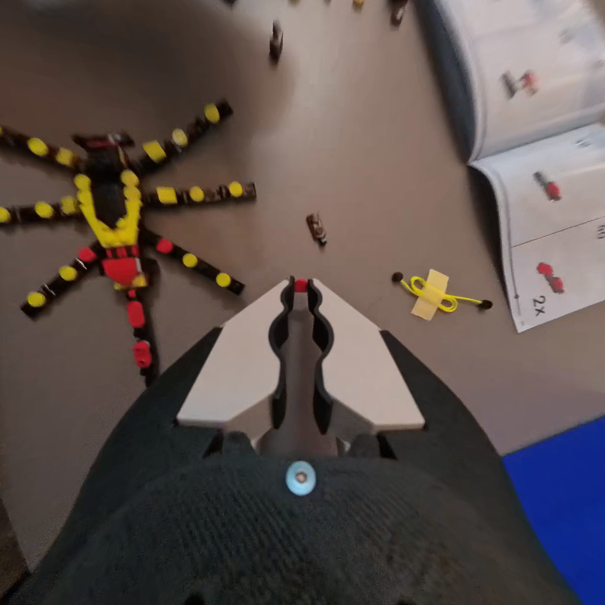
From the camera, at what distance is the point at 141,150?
0.161 m

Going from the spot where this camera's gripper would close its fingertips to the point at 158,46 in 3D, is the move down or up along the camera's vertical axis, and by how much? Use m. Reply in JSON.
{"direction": "up", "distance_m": 0.147}

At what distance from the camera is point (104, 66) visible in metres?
0.157

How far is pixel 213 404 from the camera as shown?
2.67 inches

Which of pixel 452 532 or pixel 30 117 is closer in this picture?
pixel 452 532

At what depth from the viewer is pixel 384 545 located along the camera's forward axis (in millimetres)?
42

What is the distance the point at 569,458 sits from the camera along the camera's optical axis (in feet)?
0.551

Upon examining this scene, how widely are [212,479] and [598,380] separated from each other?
0.285 meters

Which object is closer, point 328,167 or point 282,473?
point 282,473

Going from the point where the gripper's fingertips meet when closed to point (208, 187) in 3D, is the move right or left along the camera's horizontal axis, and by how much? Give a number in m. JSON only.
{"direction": "left", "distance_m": 0.062}

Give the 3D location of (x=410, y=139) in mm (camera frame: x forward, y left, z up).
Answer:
(176, -75, 113)

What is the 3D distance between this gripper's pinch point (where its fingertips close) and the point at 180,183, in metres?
0.101

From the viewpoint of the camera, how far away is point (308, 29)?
0.168 metres

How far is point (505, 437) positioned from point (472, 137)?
21.5cm

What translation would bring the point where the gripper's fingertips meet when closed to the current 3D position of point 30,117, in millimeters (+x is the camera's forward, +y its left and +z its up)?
(2, 166, 98)

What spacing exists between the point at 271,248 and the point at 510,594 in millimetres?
163

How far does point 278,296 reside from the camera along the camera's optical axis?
4.46 inches

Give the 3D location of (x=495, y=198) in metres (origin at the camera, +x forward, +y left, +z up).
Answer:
(0.183, -0.139, 0.075)

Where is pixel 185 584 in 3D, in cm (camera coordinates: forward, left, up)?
(3.8, 1.7, -4.2)

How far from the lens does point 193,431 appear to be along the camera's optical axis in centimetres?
6.2

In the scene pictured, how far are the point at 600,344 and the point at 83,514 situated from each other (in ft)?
1.002

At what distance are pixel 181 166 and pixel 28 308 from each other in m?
0.127

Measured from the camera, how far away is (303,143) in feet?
0.558

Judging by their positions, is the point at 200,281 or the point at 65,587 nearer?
the point at 65,587

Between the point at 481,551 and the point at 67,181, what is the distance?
0.239 metres
